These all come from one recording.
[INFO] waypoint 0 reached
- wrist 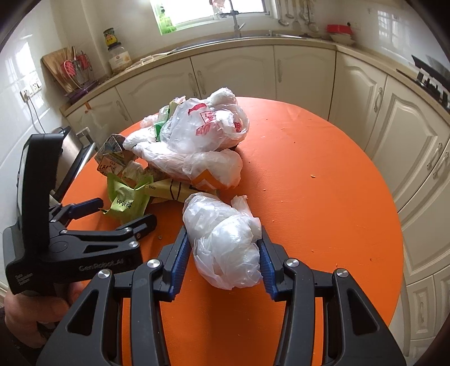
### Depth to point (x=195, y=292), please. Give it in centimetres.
About 13.5 centimeters

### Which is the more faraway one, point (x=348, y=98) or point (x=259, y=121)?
Point (x=348, y=98)

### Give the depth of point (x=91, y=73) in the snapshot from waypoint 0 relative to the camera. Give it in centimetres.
About 80.2 centimeters

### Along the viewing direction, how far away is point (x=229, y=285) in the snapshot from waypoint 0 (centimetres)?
About 9.1 centimeters

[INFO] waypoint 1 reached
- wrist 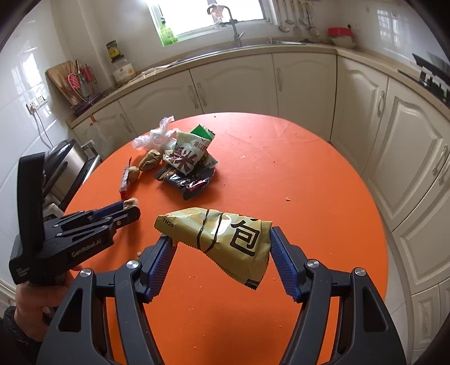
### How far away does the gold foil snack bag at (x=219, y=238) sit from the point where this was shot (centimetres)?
About 9.5 centimeters

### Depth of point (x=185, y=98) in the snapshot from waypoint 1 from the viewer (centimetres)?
About 82.9 centimeters

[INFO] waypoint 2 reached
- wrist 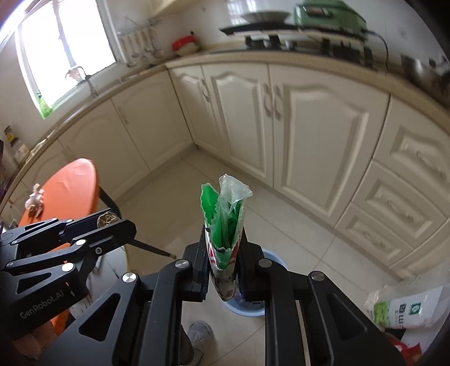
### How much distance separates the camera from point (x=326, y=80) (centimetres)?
About 36.2 centimeters

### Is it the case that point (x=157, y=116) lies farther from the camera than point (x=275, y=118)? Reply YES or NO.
YES

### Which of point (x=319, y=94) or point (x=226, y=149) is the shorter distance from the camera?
Point (x=319, y=94)

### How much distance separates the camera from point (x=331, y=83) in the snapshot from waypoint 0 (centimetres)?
About 80.4 centimeters

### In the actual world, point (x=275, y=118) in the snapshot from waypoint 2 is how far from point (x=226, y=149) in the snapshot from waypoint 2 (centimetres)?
About 50.4 centimeters

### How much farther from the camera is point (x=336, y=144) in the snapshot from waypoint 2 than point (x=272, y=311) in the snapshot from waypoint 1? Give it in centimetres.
37.1 centimeters

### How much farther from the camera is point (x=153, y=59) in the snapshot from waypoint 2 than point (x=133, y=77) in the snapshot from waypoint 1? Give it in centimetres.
22.0 centimeters

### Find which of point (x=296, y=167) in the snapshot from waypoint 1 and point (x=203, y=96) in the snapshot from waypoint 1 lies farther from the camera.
Point (x=203, y=96) in the snapshot from waypoint 1

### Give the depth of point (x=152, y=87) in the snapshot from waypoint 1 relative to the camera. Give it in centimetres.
About 75.8 centimeters

